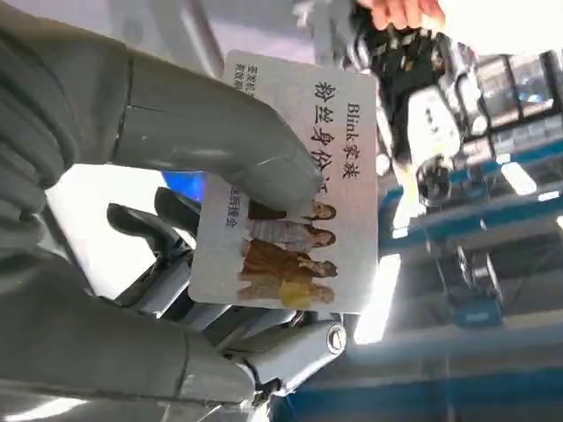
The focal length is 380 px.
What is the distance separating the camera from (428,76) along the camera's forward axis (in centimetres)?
197.5

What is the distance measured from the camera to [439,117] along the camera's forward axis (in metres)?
1.94

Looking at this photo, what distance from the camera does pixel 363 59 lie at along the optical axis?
203.4 centimetres

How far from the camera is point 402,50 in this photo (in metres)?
1.99

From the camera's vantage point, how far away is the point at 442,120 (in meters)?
1.94

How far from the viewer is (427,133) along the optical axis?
77.15 inches
